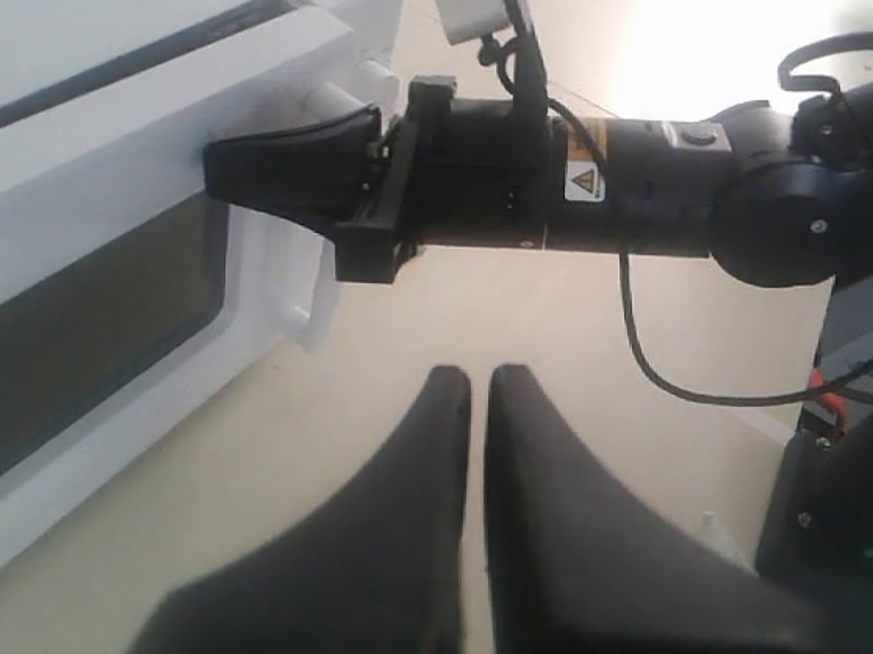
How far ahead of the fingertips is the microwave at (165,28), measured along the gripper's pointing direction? 9.2 inches.
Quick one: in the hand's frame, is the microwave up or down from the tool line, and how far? 1.7 inches up.
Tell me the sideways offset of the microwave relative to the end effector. 5.4 inches to the left.
